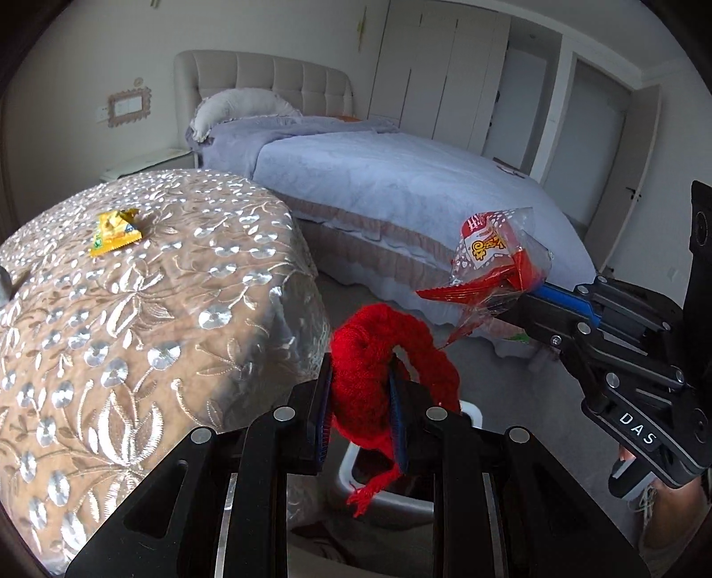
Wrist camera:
Next, the distance between point [236, 410] and point [340, 199]. (in inches) Leave out the unit.
Answer:
33.4
How far does the table located at [133, 334] lie from the point of view of this shot? (in inches) Leave out the unit.
Answer:
5.8
Locate a white-rimmed bin with one point.
Answer:
[351, 466]
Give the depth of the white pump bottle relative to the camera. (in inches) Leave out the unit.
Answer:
can't see any white pump bottle
How much further away from here is point [321, 267] than point [368, 227]? (in inches) Leave out the unit.
Answer:
8.2
